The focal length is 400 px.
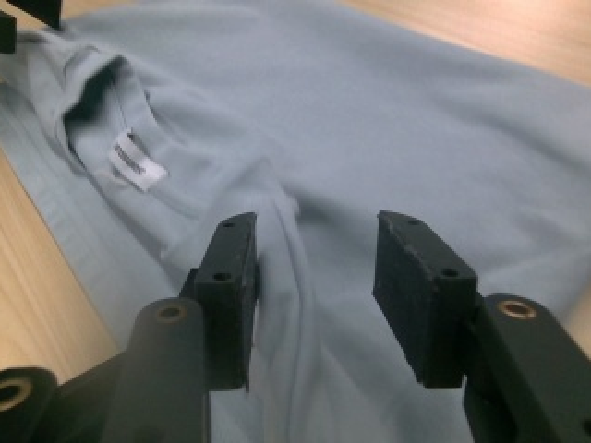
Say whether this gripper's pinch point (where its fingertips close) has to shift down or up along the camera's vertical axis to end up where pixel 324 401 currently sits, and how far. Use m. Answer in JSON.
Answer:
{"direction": "down", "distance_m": 0.045}

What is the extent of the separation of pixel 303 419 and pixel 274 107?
0.171 m

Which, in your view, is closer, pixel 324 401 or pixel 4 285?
pixel 324 401

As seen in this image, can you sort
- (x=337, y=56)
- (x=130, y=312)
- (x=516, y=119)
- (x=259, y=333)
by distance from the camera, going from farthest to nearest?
(x=337, y=56), (x=516, y=119), (x=130, y=312), (x=259, y=333)

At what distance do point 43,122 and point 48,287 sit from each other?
118 mm

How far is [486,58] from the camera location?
0.772 ft

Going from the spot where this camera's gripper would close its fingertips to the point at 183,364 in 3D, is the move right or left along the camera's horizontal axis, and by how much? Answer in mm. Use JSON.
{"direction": "left", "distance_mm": 21}

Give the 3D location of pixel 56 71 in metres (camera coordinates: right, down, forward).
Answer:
(-0.151, -0.095, 0.246)

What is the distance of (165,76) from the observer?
257mm

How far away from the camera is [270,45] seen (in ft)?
0.885

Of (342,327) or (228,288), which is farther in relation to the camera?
(342,327)

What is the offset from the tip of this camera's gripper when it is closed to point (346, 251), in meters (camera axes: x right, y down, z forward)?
(0.016, 0.006, 0.053)

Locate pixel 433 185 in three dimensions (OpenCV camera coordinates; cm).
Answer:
(6.2, -1.6, 18.3)

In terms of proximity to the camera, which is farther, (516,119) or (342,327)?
(516,119)

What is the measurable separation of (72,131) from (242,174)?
0.114m

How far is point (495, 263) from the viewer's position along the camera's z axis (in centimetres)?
15.1

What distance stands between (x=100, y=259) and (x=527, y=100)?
225mm

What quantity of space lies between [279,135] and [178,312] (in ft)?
0.516

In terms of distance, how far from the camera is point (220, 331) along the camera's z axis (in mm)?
75

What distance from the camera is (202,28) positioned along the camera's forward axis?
0.287 meters

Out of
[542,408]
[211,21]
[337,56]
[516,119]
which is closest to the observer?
[542,408]

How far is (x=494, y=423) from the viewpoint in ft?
0.211

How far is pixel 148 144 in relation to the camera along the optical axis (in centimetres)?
21.4

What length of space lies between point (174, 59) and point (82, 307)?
0.599ft

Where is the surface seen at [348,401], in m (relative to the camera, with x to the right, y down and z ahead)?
(0.015, 0.051, 0.113)

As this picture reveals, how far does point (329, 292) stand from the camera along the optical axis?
0.494 feet

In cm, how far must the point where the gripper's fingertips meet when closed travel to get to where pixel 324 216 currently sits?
6.4
